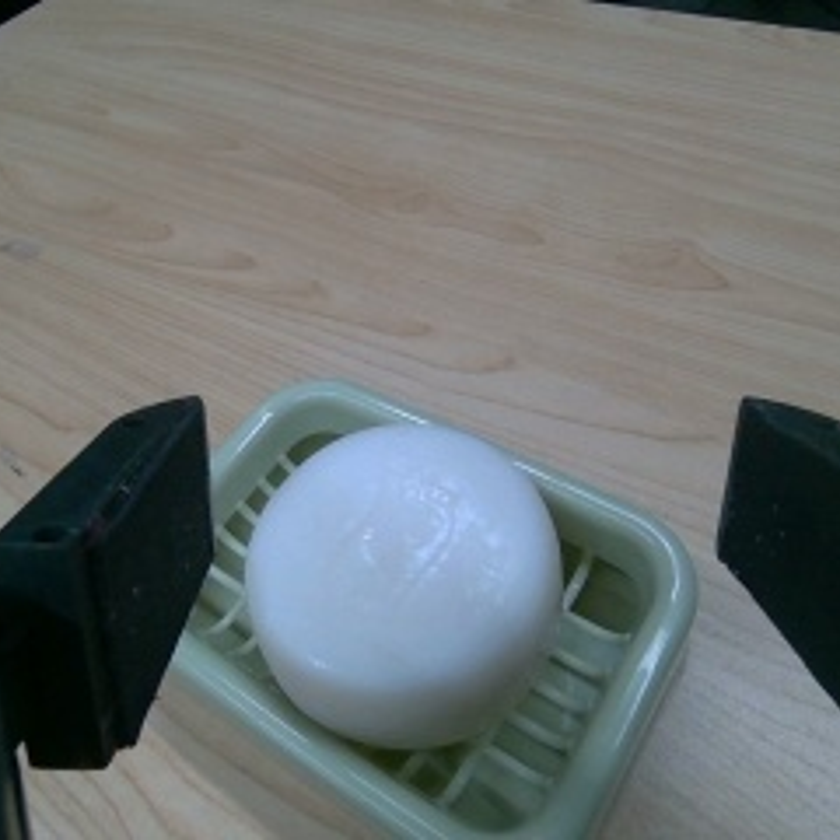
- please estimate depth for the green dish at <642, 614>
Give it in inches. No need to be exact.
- 6 in
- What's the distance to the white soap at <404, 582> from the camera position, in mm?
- 147 mm
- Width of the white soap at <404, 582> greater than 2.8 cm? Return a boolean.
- True
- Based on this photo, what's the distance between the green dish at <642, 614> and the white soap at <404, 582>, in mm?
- 53 mm
